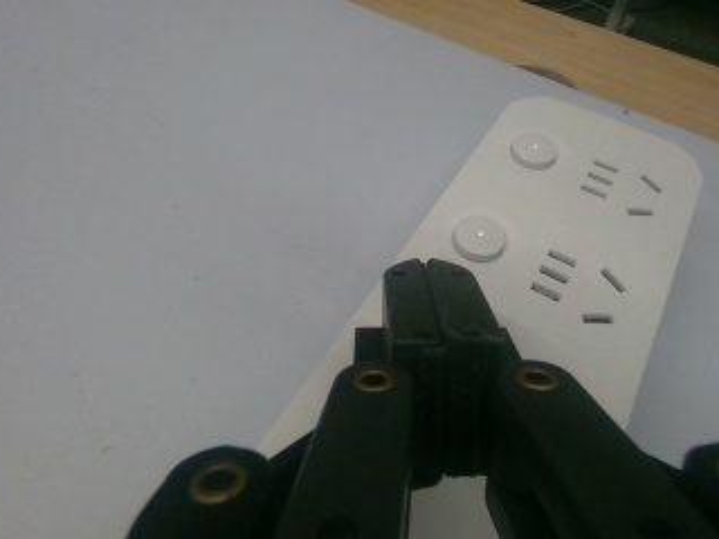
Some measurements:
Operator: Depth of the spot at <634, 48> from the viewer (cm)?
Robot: 26.2
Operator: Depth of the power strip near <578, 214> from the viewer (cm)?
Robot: 13.6
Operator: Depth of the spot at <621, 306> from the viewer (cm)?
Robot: 12.0
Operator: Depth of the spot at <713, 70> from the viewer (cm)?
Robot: 25.1
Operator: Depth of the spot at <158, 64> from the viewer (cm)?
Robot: 22.7
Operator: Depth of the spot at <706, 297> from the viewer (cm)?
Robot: 15.9
